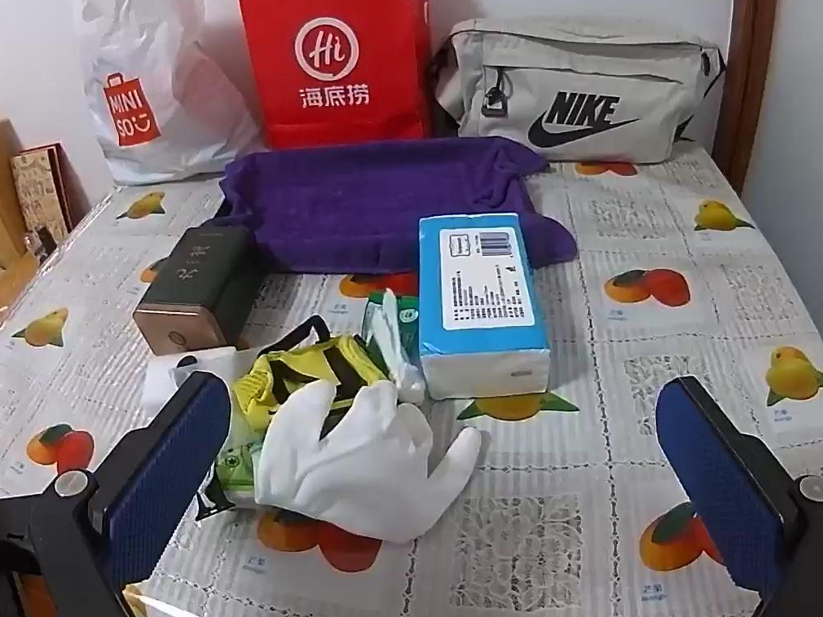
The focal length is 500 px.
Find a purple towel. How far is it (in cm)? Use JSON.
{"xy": [327, 210], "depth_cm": 57.3}
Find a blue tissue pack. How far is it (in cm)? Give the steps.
Pixel: (481, 317)
Edge pixels: (420, 308), (537, 302)
Span in pixels = sqrt((537 - 420)^2 + (308 - 302)^2) = 117 px
Physical span ≈ 8.5 cm
Depth = focal length * physical span / span in pixels = 500 * 8.5 / 117 = 36.3 cm
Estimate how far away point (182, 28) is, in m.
0.53
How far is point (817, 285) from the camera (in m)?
0.54
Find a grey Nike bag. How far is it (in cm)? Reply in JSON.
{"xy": [576, 89], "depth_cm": 59.1}
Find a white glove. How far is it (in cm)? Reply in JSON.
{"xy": [363, 478], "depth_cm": 26.8}
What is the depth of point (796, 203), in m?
0.59
